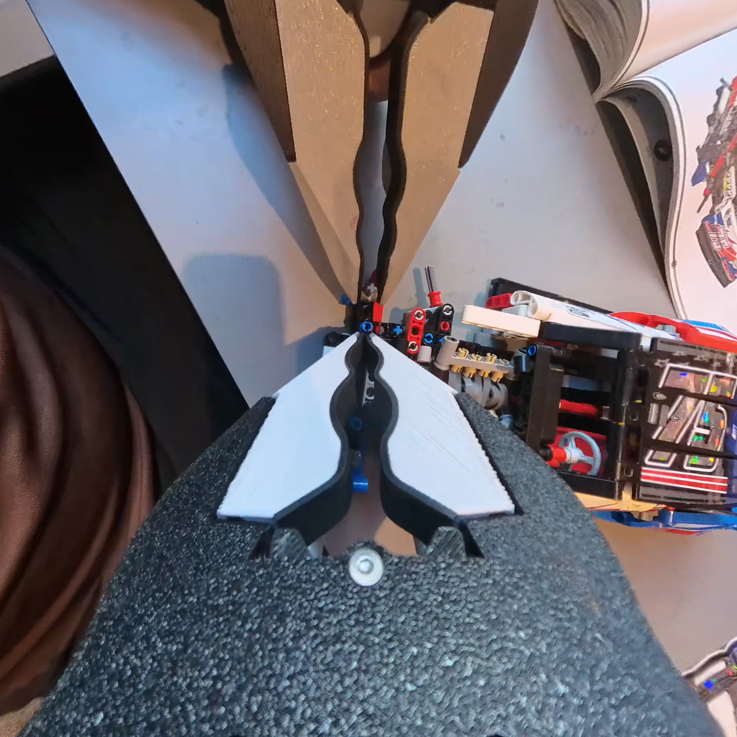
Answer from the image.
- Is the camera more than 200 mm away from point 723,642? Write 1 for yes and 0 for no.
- 1
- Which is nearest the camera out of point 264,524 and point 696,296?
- Point 264,524
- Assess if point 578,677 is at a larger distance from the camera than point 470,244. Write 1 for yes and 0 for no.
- 0
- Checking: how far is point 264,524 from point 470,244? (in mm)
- 190 mm
